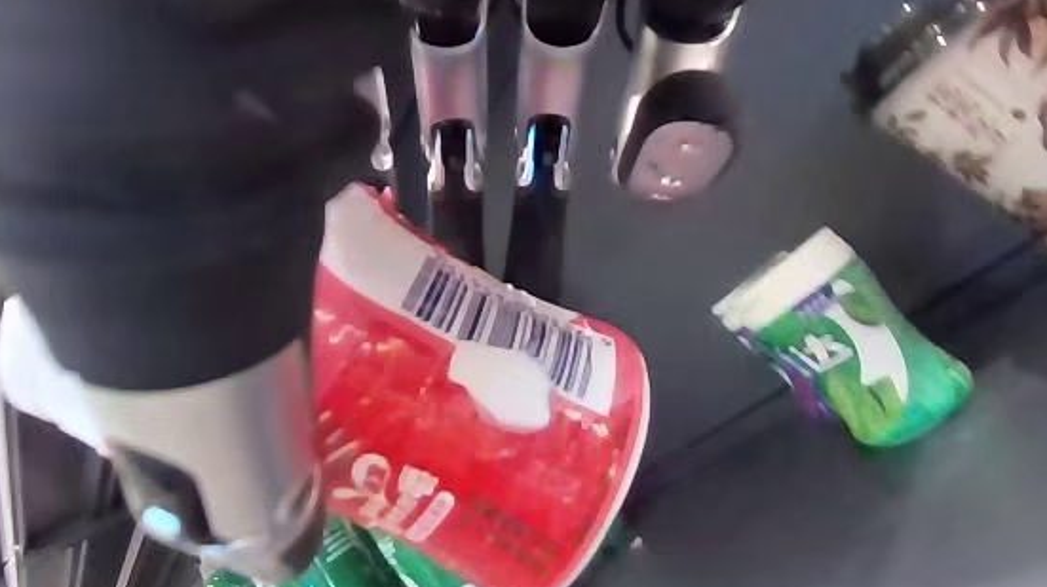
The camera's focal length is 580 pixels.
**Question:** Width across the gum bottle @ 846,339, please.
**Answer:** 2.5 inches

